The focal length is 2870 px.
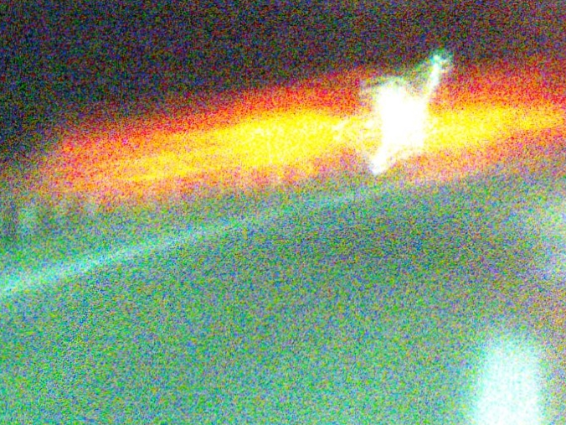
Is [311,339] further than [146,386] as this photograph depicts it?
Yes

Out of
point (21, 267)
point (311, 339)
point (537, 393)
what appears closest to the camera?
point (537, 393)

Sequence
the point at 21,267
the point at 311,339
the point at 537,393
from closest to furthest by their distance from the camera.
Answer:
the point at 537,393 < the point at 311,339 < the point at 21,267

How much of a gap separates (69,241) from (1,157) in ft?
36.0

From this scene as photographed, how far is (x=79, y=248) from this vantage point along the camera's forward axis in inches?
993

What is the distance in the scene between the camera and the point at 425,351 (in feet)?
55.4

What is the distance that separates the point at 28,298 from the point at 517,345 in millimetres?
4477

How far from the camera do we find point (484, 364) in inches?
632

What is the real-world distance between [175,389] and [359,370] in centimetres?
150

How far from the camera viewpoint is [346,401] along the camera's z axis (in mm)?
13975

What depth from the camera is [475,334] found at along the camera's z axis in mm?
18658

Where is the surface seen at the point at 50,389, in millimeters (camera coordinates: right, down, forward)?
(-1158, 873, 14354)

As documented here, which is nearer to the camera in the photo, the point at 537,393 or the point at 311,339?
the point at 537,393

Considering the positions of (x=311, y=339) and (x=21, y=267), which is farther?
(x=21, y=267)

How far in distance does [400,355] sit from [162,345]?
56.0 inches

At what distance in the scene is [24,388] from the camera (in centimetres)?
1481

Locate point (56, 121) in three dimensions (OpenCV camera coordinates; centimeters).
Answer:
(-350, -141, 4431)

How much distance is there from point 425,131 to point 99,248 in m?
22.5

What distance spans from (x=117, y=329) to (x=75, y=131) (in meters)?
26.0

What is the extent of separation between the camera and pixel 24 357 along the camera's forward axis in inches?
629

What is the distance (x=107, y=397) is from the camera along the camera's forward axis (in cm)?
1425

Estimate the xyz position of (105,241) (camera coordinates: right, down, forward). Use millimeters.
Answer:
(-1622, 270, 26379)

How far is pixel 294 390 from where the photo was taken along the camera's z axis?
14592 mm
